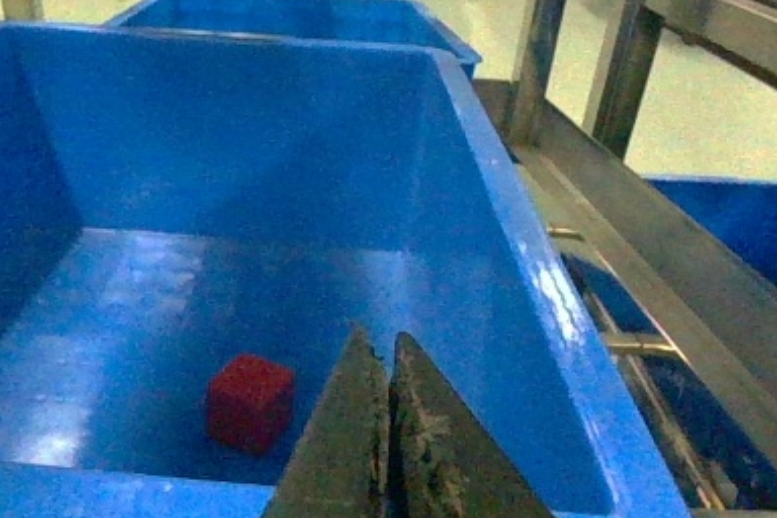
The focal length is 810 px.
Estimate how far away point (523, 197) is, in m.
0.351
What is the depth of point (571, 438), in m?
0.213
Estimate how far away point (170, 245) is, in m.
0.651
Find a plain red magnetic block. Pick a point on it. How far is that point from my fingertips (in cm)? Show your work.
Where the fingertips would meet: at (381, 356), depth ≈ 10.1 cm
Plain red magnetic block: at (251, 393), depth ≈ 42.5 cm
Forward = object depth - fingertip depth = 42.5 - 10.1 = 32.4 cm
Right of the fingertips ≈ -4.0 cm
Down from the fingertips ≈ 9.3 cm
Distance = sqrt(forward^2 + right^2 + down^2) = sqrt(32.4^2 + (-4.0)^2 + 9.3^2) = 33.9 cm
